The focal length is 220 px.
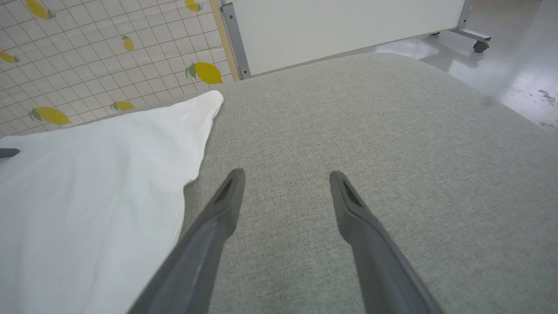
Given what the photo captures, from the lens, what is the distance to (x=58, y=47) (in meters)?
0.613

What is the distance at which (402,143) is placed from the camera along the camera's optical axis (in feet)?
0.620

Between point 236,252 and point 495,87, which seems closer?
point 236,252

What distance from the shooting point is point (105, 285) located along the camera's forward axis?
123 millimetres

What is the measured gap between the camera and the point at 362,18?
922mm

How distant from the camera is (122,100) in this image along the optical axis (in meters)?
0.768

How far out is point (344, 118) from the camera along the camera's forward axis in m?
0.219

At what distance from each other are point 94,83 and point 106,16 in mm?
233

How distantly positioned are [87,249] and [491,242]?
261 mm

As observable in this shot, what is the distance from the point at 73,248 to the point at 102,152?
0.114 metres

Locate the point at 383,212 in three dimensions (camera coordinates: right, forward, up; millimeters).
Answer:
(68, 138, -37)

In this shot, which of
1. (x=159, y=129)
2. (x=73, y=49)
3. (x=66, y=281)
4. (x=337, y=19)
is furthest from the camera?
(x=337, y=19)

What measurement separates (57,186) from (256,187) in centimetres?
19.8

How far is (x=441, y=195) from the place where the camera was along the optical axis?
0.148 meters

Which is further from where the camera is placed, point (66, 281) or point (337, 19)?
point (337, 19)

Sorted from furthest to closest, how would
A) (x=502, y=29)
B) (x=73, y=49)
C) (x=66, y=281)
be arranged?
(x=502, y=29), (x=73, y=49), (x=66, y=281)

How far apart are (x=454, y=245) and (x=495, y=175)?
83mm

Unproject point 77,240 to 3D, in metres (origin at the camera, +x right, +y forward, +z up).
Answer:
(-0.147, 0.149, -0.062)

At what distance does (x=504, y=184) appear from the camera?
0.497ft

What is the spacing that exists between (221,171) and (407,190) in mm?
144

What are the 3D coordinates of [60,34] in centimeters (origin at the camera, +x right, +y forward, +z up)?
(-65.1, 59.4, 36.3)

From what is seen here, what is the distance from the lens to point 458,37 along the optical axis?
3.625 feet

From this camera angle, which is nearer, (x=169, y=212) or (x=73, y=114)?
(x=169, y=212)
